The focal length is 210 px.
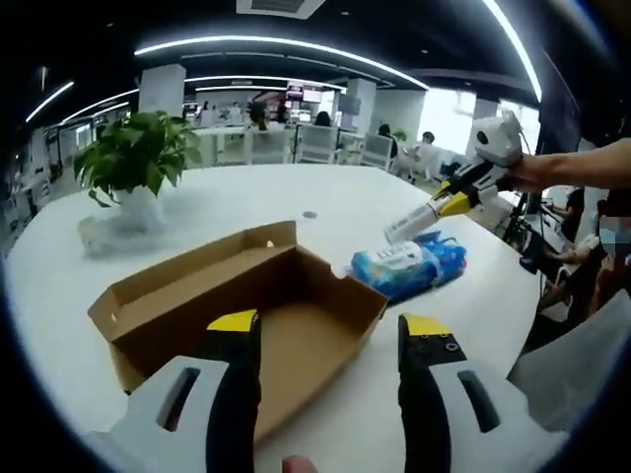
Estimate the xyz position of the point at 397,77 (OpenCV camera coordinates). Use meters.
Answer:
(2.088, -4.301, 4.538)

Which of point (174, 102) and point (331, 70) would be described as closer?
point (174, 102)

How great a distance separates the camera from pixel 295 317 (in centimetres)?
28.5

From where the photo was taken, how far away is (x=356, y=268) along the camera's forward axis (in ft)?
1.203

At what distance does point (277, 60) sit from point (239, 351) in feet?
20.130

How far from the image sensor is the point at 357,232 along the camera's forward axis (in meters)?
0.537

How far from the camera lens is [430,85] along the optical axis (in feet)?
14.255

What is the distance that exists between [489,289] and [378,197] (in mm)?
527

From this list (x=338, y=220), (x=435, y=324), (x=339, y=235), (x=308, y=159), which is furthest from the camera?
(x=308, y=159)

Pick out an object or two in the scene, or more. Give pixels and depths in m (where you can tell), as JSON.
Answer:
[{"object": "potted plant", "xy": [138, 158]}, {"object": "white table", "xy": [296, 197], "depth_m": 0.681}, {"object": "open brown cardboard shoe box", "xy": [246, 305]}]

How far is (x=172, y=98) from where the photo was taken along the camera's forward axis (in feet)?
10.518

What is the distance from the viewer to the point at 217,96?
4802 mm

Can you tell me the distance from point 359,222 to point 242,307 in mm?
415

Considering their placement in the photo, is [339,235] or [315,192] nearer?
[339,235]

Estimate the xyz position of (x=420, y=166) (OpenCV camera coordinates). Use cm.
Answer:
(170.8, -111.2, 333.3)

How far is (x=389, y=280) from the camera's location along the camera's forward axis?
31.0cm

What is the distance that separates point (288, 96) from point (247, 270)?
11.419ft

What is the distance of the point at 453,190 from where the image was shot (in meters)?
0.279
